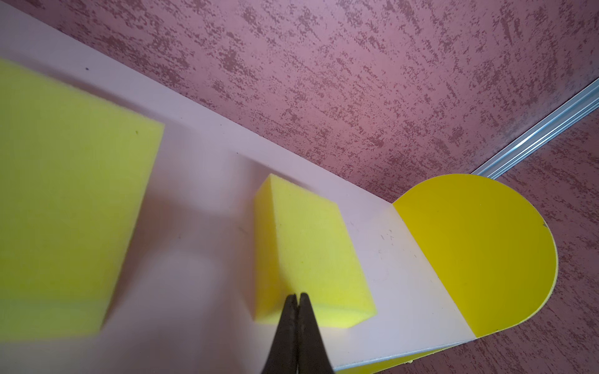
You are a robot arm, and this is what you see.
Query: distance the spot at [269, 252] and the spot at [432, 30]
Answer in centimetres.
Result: My estimate is 35.1 centimetres.
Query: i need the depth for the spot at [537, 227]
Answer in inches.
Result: 9.4 inches from the camera.
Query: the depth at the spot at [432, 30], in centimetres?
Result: 28.8 centimetres.
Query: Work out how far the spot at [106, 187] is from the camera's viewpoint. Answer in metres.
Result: I'd say 0.075 metres.
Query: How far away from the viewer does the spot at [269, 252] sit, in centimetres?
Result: I'd say 11.9 centimetres.
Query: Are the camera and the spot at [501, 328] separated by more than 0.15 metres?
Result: yes
